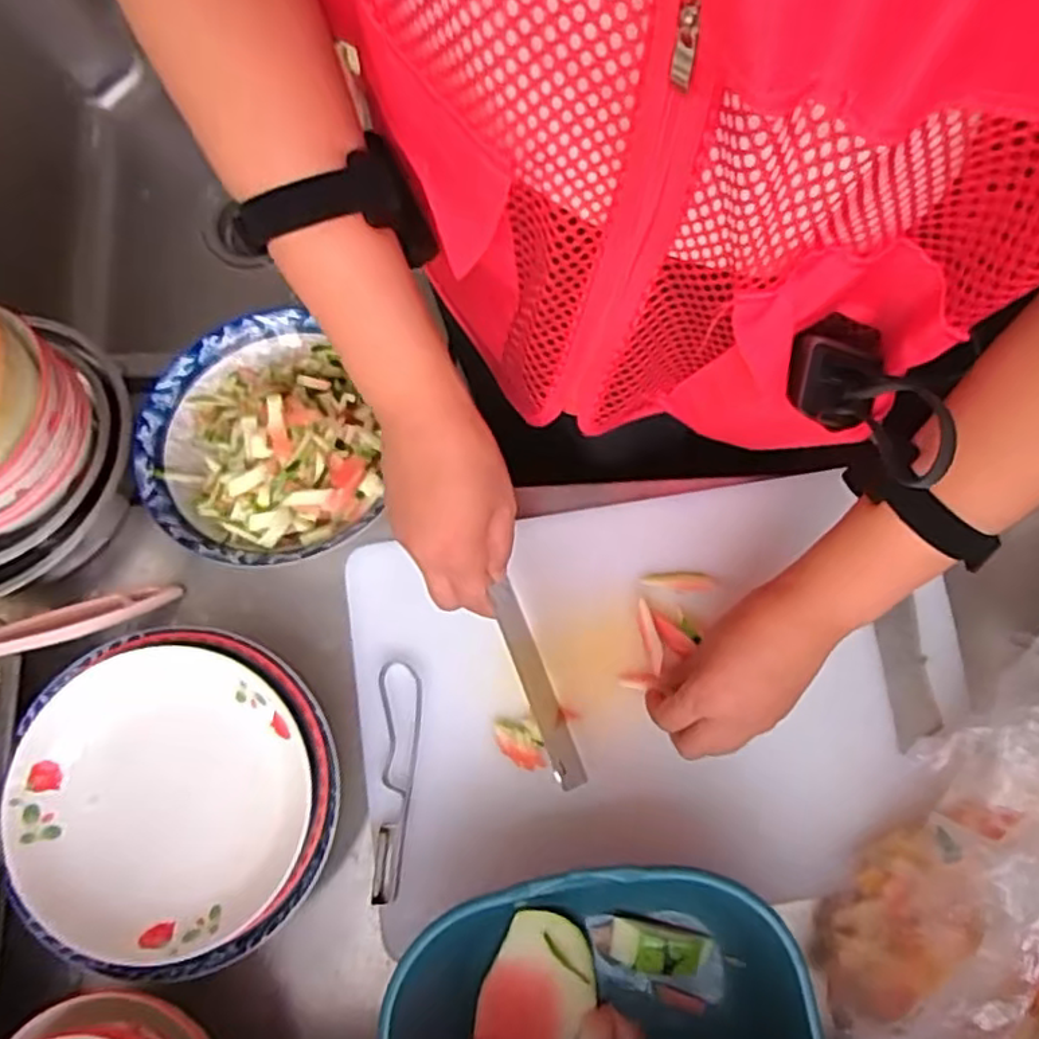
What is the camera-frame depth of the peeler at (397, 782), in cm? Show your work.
Edges: (400, 660), (393, 903)
Actual size parallel to the image plane ≈ 17.1 cm
Size in the image = √((400 - 393)² + (903 - 660)²) = 243 px
Focal length ≈ 770 px
Distance = focal length × actual size / size in the image = 770 × 17.1 / 243 = 54.2 cm
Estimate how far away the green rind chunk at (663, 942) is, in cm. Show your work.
Edges: (609, 937), (705, 961)
Actual size parallel to the image plane ≈ 6.6 cm
Size in the image = √((705 - 609)² + (961 - 937)²) = 99 px
Distance = focal length × actual size / size in the image = 770 × 6.6 / 99 = 51.3 cm
